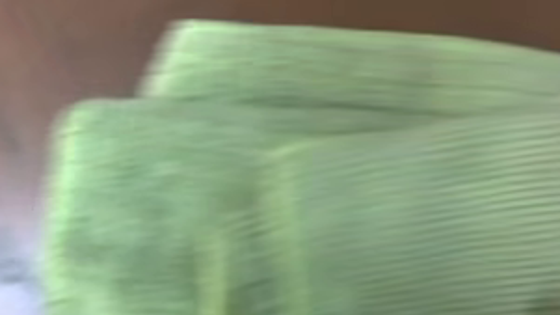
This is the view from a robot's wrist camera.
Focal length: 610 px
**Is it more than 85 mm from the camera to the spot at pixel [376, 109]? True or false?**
True

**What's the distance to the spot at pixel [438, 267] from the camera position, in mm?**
147 mm

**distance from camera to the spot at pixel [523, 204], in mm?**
150 mm

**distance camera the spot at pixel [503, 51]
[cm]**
17.9 cm

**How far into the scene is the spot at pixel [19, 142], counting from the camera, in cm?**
18.5 cm

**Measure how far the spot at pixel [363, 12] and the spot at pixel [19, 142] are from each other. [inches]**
4.5 in

